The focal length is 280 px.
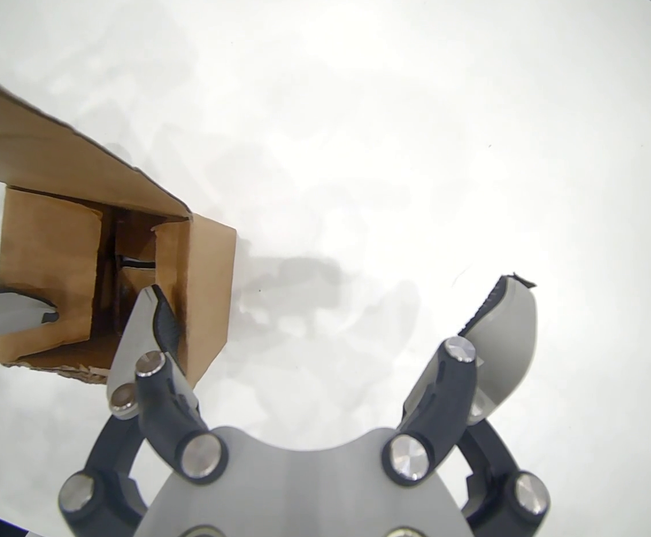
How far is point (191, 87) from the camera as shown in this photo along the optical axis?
0.571 ft

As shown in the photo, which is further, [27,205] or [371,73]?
[371,73]

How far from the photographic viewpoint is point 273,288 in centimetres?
18.8

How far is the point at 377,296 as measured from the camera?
0.196 meters

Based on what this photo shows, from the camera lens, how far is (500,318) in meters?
0.075

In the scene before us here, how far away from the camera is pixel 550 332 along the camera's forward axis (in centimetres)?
21.3

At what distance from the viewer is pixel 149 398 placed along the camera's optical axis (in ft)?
0.210

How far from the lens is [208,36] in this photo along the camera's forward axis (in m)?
0.173

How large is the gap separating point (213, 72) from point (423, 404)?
0.725ft

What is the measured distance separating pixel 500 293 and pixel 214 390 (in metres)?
0.188

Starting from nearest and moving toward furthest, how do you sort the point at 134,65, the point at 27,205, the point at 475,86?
the point at 27,205 < the point at 134,65 < the point at 475,86

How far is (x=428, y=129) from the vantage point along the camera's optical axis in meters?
0.192

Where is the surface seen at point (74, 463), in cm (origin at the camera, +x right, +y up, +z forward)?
(-19.0, -14.8, 18.4)

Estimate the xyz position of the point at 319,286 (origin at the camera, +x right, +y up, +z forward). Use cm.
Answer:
(-0.6, -1.3, 19.2)

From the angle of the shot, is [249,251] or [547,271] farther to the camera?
[547,271]

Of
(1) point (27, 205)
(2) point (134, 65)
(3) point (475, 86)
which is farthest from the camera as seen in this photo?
(3) point (475, 86)

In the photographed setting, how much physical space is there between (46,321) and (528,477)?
17.5 cm

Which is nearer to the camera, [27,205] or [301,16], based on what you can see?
[27,205]

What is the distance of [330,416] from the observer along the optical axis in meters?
0.199

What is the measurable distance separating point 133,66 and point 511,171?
0.905 ft

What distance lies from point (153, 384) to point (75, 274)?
0.104 meters

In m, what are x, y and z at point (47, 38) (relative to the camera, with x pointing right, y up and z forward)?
(-0.194, 0.162, 0.161)

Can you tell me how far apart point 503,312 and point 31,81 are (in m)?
0.303
